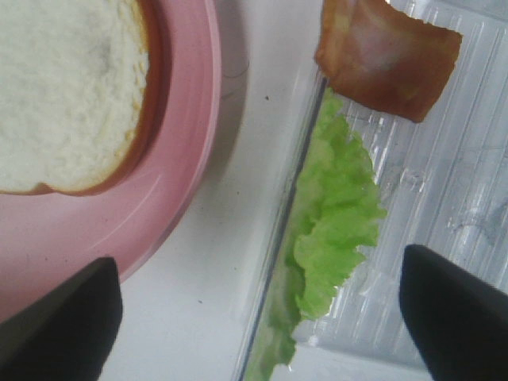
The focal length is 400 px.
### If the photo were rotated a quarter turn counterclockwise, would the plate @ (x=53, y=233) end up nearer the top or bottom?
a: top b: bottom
b

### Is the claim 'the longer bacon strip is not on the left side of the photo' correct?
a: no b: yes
b

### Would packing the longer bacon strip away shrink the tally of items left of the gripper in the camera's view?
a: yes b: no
b

